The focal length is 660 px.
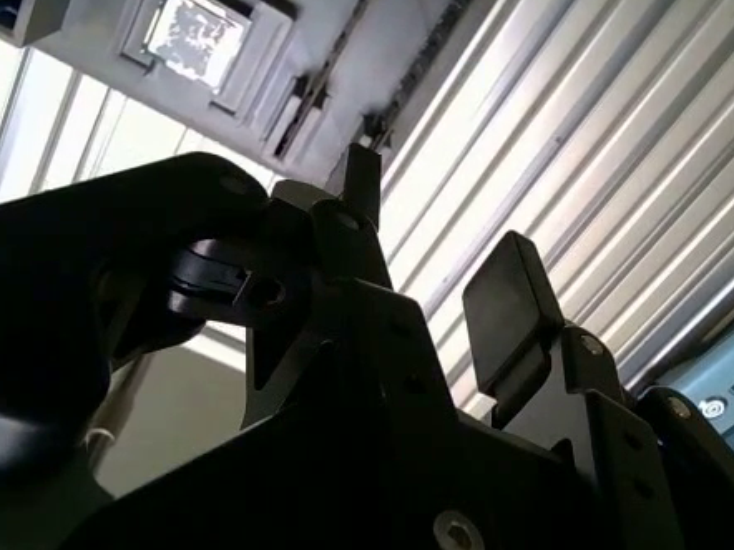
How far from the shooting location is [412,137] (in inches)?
12.65

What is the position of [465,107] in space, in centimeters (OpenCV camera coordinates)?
(4.8, -8.1, 31.4)

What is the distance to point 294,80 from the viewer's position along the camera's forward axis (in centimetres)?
30.0

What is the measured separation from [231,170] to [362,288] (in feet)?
0.11

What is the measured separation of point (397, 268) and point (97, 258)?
286 millimetres

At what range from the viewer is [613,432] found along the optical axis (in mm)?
90

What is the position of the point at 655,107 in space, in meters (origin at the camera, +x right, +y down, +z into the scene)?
(0.141, -0.082, 0.310)

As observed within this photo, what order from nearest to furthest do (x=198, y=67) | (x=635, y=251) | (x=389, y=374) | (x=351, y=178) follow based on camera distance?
(x=389, y=374)
(x=351, y=178)
(x=198, y=67)
(x=635, y=251)

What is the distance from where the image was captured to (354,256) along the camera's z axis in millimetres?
107

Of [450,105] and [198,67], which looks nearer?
[198,67]

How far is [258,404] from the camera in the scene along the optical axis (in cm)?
10.4

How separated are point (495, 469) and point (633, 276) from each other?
31.1 centimetres

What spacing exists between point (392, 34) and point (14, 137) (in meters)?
0.19

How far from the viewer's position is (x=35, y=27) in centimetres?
26.7

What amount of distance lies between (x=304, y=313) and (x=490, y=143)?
237 millimetres

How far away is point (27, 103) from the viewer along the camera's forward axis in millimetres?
320

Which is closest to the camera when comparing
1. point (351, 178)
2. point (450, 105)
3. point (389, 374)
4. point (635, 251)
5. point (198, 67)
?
point (389, 374)

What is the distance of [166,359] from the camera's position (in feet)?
1.34

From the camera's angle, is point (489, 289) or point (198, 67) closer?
point (489, 289)

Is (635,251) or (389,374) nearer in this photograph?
(389,374)

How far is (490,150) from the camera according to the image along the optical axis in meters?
0.33

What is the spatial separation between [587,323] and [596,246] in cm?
5.1

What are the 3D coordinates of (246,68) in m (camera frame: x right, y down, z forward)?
(-0.053, -0.092, 0.291)
